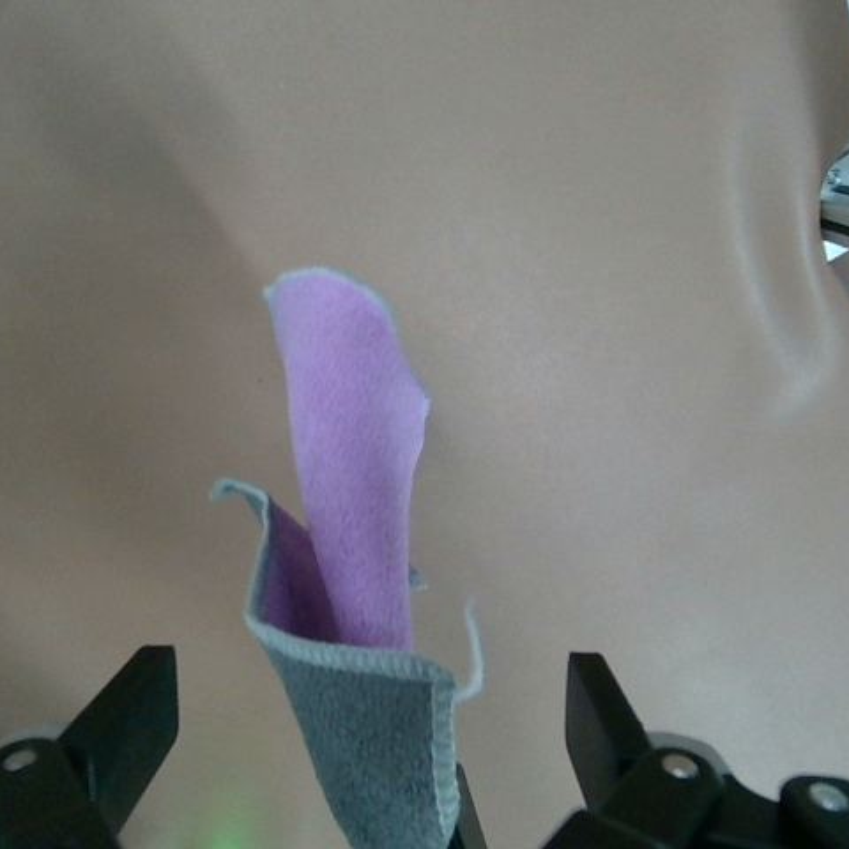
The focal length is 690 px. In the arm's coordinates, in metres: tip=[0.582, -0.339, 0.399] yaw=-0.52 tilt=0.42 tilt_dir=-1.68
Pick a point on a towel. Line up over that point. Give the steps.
Towel: at (354, 529)
Where the gripper would land: (372, 691)
Error right in the image ≈ 0.002 m
Error up in the image ≈ 0.015 m
Image right, in the arm's axes = (cos(yaw), sin(yaw)) = (cos(-0.52), sin(-0.52)) = (0.868, -0.497)
Image up, in the arm's axes = (-sin(yaw), cos(yaw)) = (0.497, 0.868)
Move = error right × image right + error up × image up = 0.002 × (0.868, -0.497) + 0.015 × (0.497, 0.868) = (0.009, 0.012) m
Goal = tip + move = (0.582, -0.339) + (0.009, 0.012) = (0.591, -0.327) m
Length of the move = √(0.009² + 0.012²) = 0.015 m
Lined up before moving (within 0.02 m)? 0.015 < 0.02, so yes
